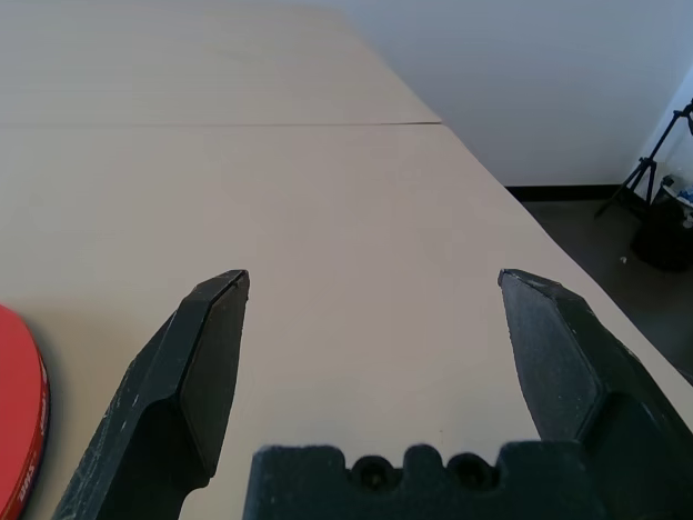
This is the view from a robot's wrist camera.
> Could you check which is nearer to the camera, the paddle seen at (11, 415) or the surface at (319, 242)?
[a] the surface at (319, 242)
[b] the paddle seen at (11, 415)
b
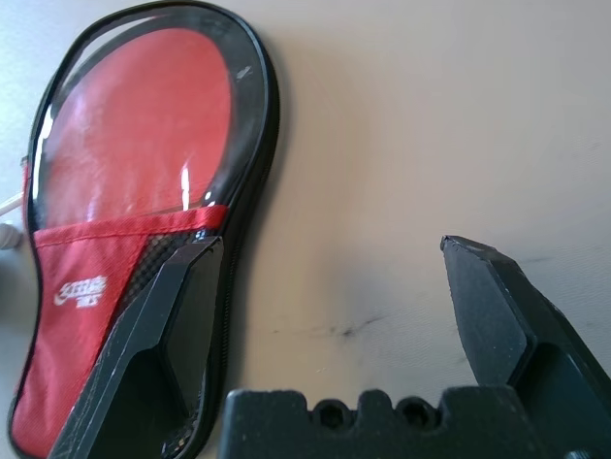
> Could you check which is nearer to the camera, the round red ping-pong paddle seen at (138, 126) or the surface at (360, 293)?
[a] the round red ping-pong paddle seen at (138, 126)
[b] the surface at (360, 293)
b
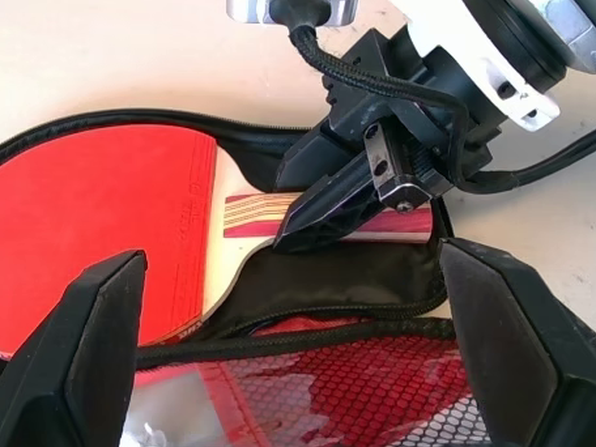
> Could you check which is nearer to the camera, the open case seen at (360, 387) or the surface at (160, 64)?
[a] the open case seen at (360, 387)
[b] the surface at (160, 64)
a
